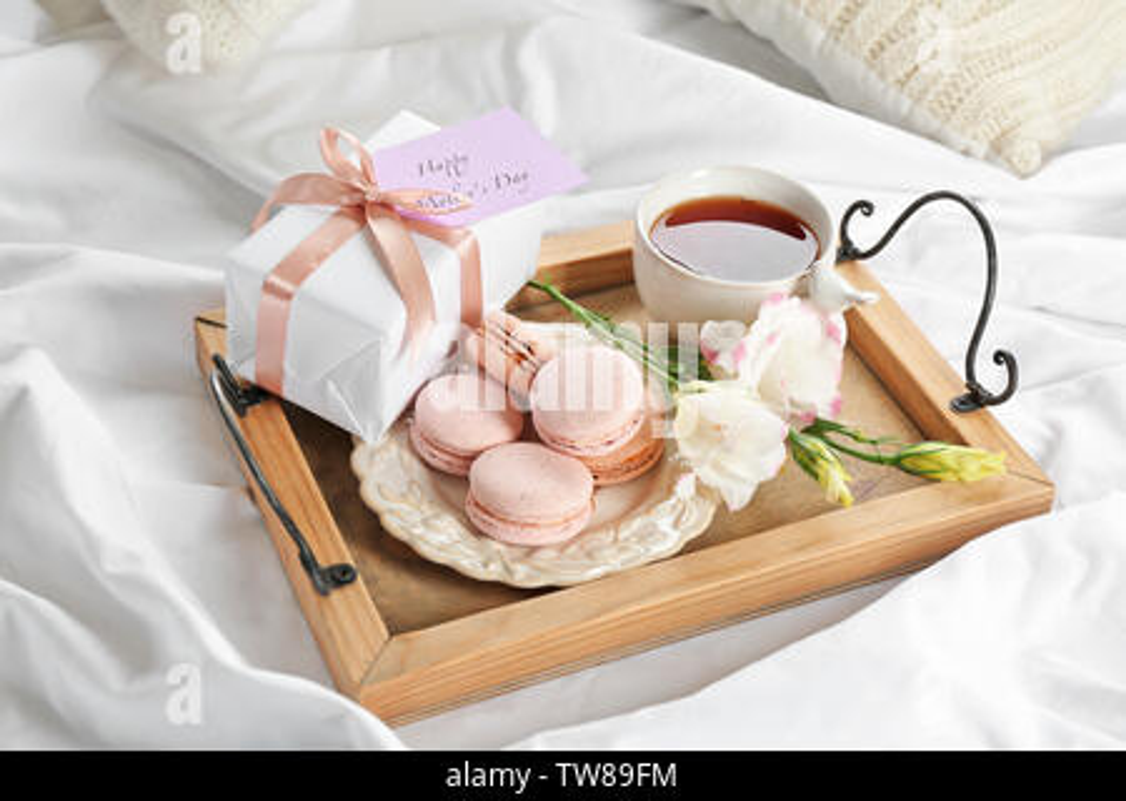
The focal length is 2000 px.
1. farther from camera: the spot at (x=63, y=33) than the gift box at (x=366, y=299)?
Yes
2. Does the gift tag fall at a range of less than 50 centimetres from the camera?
No
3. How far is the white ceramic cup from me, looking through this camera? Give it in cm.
86.6
